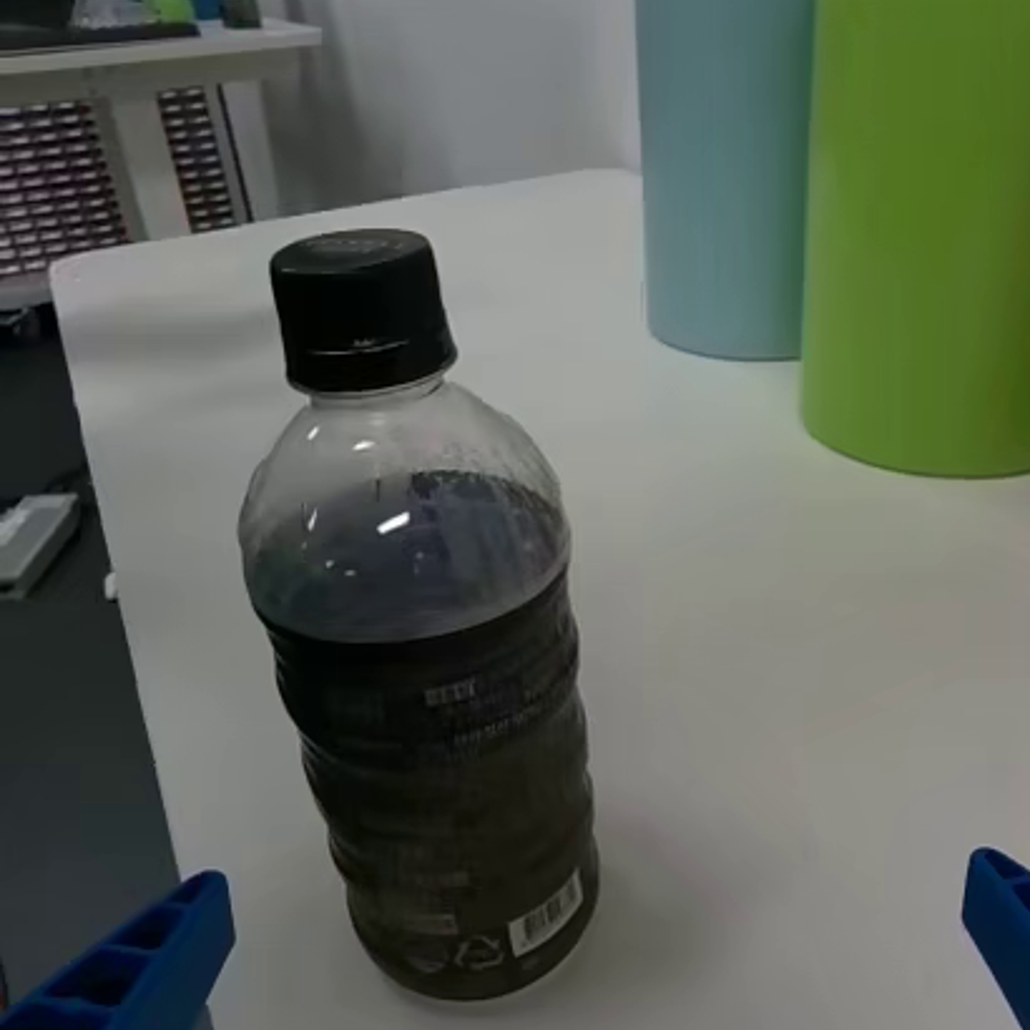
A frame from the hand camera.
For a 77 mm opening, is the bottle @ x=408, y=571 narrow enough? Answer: yes
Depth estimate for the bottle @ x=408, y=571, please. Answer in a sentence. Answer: Judging by eye, the bottle @ x=408, y=571 is 184 mm from the camera.
